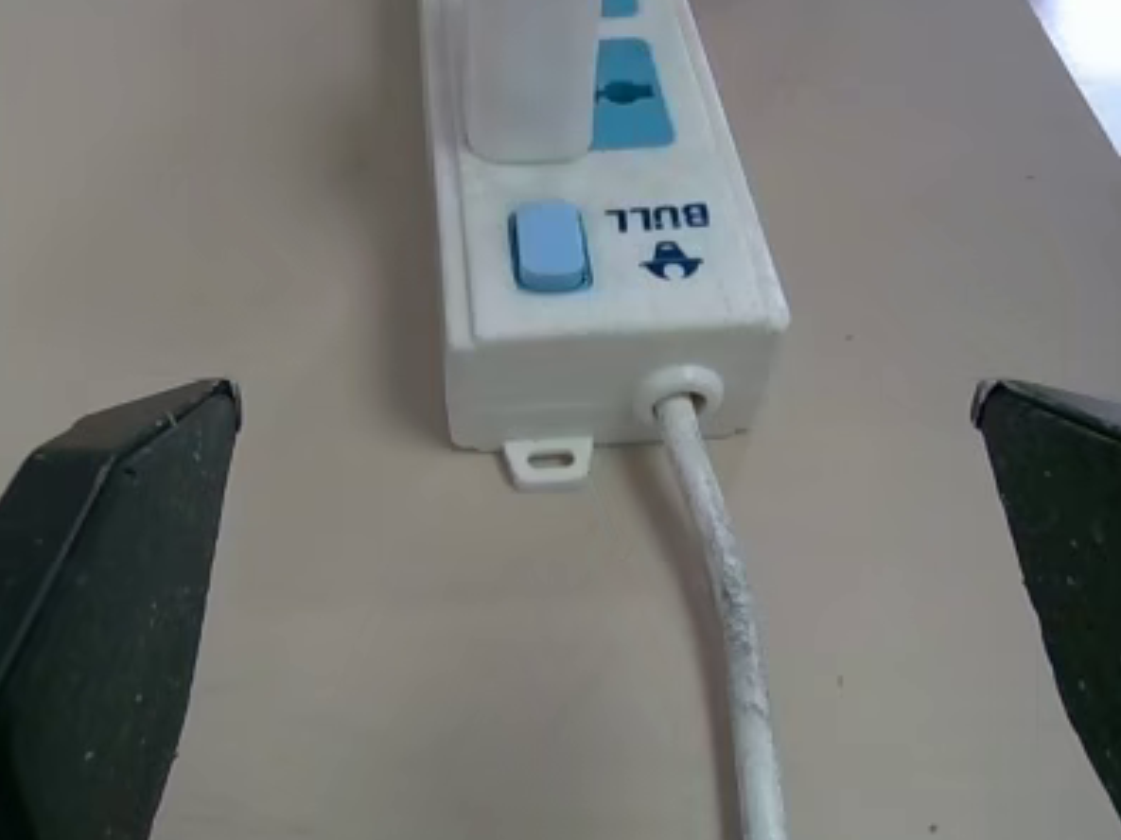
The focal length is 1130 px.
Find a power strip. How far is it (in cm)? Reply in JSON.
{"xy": [605, 276], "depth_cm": 18.6}
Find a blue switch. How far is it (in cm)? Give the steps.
Location: (549, 256)
Opposite edges: (512, 246), (586, 246)
Size in the image = 586 - 512 = 74 px
Physical size: about 1.2 cm
Distance = focal length * physical size / size in the image = 1130 * 1.2 / 74 = 18.3 cm
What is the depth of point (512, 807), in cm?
16.9
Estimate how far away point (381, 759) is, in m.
0.17
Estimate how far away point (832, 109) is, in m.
0.26
